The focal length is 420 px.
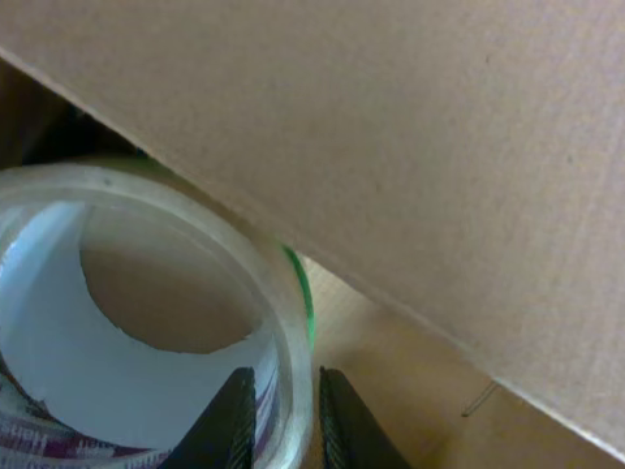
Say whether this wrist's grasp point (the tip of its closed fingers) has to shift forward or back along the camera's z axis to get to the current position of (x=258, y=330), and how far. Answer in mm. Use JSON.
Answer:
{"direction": "forward", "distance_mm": 67}

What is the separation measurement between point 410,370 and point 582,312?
117mm

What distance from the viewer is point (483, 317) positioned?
6.3 cm

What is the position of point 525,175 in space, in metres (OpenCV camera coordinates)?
(0.034, -0.009, 0.069)

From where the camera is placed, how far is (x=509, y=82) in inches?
2.77

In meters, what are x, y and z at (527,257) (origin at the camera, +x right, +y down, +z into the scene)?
(0.033, 0.004, 0.067)

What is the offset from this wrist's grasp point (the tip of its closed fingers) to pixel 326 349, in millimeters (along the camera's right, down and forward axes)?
(11, 12, 77)

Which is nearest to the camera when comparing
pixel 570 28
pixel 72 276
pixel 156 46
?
pixel 156 46

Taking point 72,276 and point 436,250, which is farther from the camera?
point 72,276

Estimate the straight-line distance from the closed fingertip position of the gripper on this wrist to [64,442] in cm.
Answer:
7.0

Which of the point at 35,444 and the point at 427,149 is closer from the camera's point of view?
the point at 427,149

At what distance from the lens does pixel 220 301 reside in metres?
0.158

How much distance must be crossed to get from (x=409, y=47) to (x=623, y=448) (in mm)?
71

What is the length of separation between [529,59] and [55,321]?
14.6cm

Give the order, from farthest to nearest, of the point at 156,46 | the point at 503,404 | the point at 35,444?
the point at 503,404 → the point at 35,444 → the point at 156,46

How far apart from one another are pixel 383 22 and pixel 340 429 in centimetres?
6.3

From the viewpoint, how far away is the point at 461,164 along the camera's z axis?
0.215 ft

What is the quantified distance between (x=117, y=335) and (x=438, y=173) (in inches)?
5.35

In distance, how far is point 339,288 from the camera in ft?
0.541

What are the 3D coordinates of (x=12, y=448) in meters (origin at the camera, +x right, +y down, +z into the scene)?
(-0.077, 0.055, 0.103)

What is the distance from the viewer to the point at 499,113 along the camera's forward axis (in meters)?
0.069

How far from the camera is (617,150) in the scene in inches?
3.01

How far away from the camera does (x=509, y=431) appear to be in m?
0.186

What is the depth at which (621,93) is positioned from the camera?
0.079m

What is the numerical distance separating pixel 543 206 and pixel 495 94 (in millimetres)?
20

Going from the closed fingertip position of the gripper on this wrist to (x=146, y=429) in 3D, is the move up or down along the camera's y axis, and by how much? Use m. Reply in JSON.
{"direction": "down", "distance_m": 0.026}

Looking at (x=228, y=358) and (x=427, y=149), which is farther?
(x=228, y=358)
